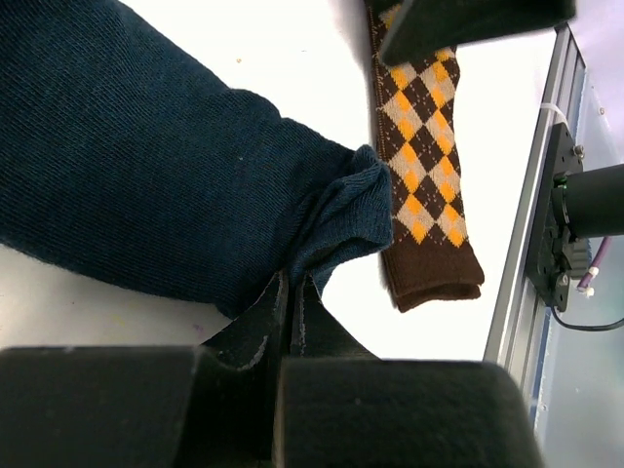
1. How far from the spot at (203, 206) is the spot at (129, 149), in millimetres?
29
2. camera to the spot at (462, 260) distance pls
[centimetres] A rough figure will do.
22
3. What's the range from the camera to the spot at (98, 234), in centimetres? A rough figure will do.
11
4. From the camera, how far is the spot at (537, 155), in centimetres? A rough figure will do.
37
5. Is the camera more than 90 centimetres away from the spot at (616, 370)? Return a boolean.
False
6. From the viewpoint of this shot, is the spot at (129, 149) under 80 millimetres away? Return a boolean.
False
